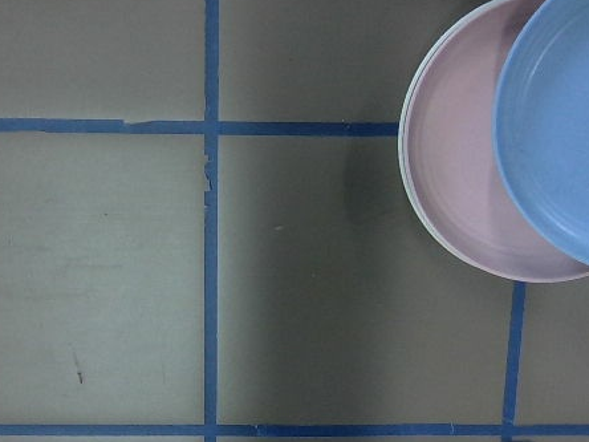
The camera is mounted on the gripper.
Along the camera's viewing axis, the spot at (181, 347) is 18.6 inches out.
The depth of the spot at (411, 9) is 17.7 inches.
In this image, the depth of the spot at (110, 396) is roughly 18.7 inches.
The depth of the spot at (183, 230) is 18.1 inches.
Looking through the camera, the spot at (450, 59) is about 17.3 inches away.
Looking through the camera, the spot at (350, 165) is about 18.2 inches away.
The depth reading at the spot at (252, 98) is 17.7 inches.
